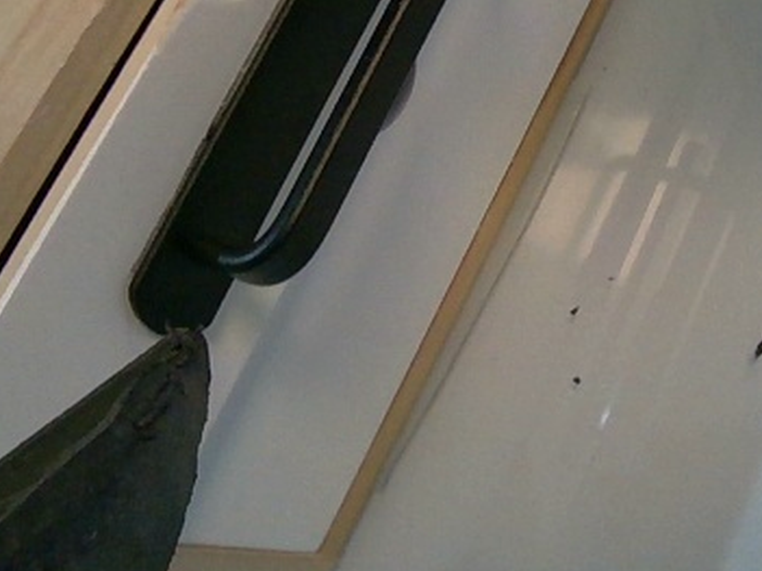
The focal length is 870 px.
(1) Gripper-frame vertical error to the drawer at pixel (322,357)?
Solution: Move the gripper 132 mm down.
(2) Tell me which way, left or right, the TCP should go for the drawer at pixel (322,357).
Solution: Hmm, left.
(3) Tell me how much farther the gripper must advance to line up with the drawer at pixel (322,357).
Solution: The drawer at pixel (322,357) is 152 mm ahead.
